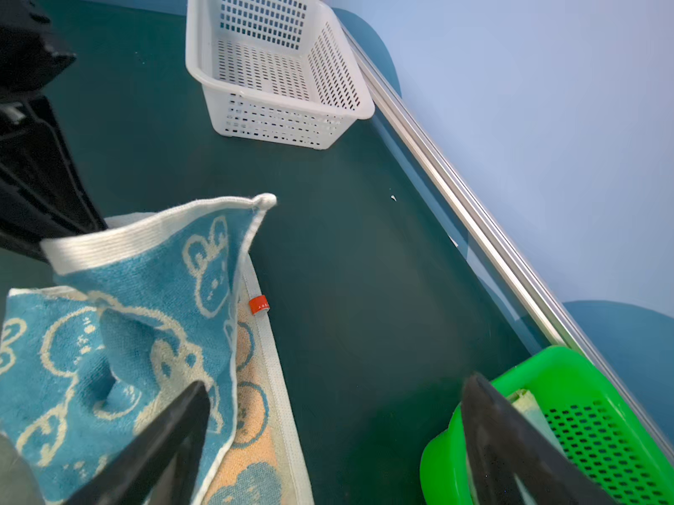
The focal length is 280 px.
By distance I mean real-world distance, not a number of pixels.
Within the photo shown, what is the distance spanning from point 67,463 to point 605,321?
0.572m

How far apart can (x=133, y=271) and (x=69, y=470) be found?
7.56 inches

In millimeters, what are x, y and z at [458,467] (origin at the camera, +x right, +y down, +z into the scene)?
(96, 158, 240)

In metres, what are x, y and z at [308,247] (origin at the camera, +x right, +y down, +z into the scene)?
(-0.040, -0.008, 0.391)

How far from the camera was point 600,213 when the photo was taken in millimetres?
364

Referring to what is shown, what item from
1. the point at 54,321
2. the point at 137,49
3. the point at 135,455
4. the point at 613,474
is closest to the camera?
the point at 135,455

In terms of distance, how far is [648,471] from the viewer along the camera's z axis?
32.1 centimetres

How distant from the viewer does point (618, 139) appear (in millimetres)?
332

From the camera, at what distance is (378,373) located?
34.6 centimetres

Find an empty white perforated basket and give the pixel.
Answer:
(281,118)

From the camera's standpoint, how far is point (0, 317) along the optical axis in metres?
0.233

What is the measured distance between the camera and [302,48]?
598mm

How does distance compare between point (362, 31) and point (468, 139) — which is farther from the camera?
point (362, 31)

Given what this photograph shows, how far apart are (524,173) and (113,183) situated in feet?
1.794

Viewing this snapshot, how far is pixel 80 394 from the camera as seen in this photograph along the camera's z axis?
0.215 meters

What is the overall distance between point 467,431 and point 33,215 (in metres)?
0.174

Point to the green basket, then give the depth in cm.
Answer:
[574,394], 36.0 cm

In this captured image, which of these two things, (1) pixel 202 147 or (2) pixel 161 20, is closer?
(1) pixel 202 147

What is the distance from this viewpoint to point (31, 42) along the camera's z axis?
3.96 inches
